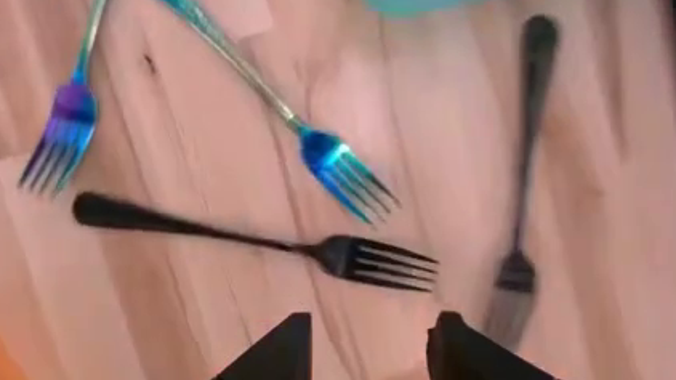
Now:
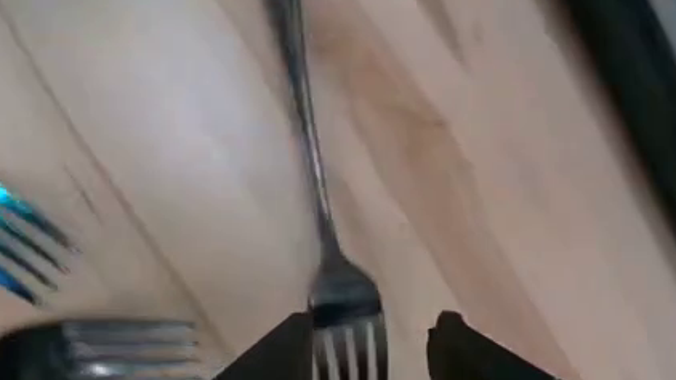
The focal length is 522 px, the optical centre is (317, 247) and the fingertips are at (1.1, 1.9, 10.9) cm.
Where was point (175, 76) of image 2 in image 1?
[461, 128]
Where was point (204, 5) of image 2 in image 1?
[488, 93]
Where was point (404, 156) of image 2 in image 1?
[573, 207]
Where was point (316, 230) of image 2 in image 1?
[508, 236]
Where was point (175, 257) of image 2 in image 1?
[431, 226]
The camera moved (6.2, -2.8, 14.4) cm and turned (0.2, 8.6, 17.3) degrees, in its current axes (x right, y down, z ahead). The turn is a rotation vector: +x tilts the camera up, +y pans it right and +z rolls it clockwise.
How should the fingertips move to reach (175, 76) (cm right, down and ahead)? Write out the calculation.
Match in image 1: (461, 128)
Lens distortion: small
Without the rotation = (461, 128) rotated by (-0.2, -8.6, -17.3) degrees = (340, 108)
Shift in x = 340 - 175 = 165 px
Pixels from centre = 340 - 317 = 23 px
Depth = (focal length * move right - pixels from centre * move ahead) / shift = (522 * 6.2 - 23 * 14.4) / 165 = (3236.4 - 331.2) / 165 = 2905.2 / 165 = 17.6 cm
Right of the camera = (x - centre x) * depth / focal length = (175 - 317) * 17.6 / 522 = -4.8 cm
Down from the camera = (y - centre y) * depth / focal length = (76 - 247) * 17.6 / 522 = -5.8 cm
From the fingertips = (right, down, depth) - fingertips = (-4.8, -5.8, 17.6) - (1.1, 1.9, 10.9) = (-5.9, -7.7, 6.7) cm
Between the fingers? no
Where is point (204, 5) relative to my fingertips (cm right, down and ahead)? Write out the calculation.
Match in image 1: (488, 93)
Lens distortion: small
Without the rotation = (488, 93) rotated by (-0.2, -8.6, -17.3) degrees = (355, 68)
Shift in x = 355 - 204 = 151 px
Pixels from centre = 355 - 317 = 38 px
Depth = (focal length * move right - pixels from centre * move ahead) / shift = (522 * 6.2 - 38 * 14.4) / 151 = (3236.4 - 547.2) / 151 = 2689.2 / 151 = 17.8 cm
Right of the camera = (x - centre x) * depth / focal length = (204 - 317) * 17.8 / 522 = -3.9 cm
Down from the camera = (y - centre y) * depth / focal length = (5 - 247) * 17.8 / 522 = -8.3 cm
From the fingertips = (right, down, depth) - fingertips = (-3.9, -8.3, 17.8) - (1.1, 1.9, 10.9) = (-5.0, -10.2, 6.9) cm
Between the fingers? no
